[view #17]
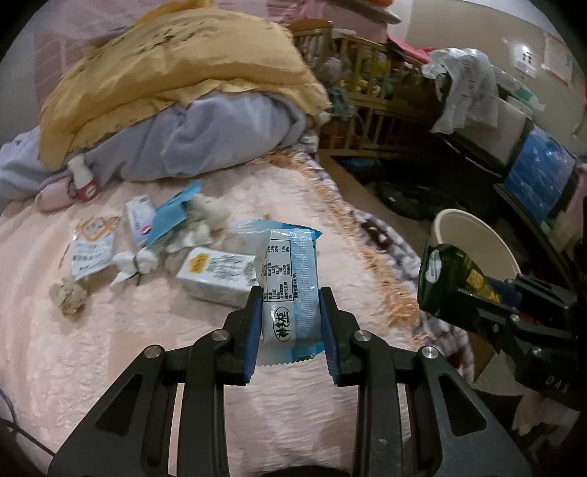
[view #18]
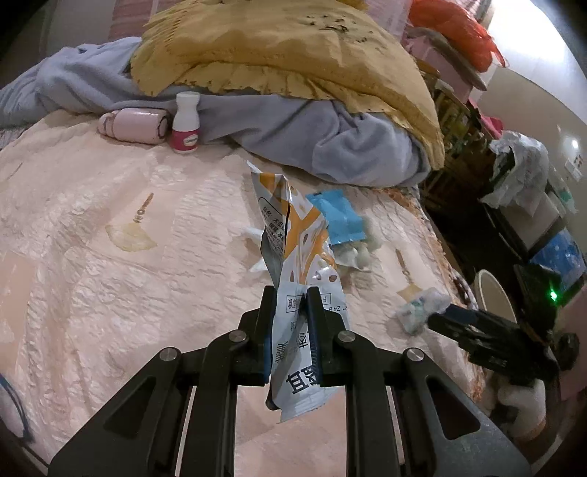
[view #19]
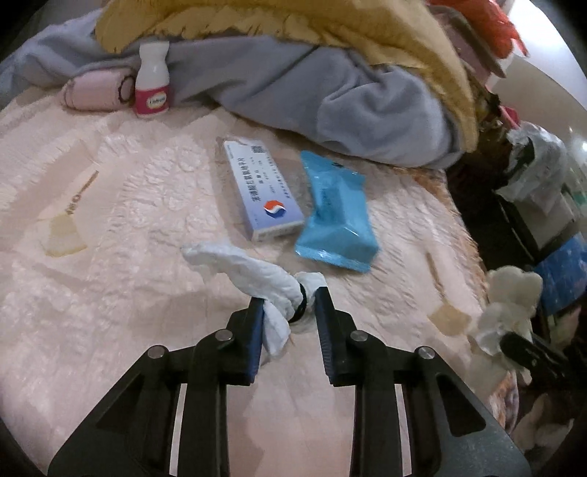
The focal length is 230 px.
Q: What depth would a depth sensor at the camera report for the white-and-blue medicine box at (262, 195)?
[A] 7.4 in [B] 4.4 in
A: A
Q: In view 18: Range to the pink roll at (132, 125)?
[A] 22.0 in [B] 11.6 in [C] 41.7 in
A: B
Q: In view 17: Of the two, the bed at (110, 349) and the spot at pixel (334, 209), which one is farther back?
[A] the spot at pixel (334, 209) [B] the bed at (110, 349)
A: A
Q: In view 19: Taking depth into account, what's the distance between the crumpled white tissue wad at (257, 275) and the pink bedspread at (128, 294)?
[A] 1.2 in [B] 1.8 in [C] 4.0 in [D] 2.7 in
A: C
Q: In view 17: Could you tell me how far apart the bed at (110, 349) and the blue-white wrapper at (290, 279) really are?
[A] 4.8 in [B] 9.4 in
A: B
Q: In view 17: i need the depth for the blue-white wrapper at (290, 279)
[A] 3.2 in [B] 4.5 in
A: B
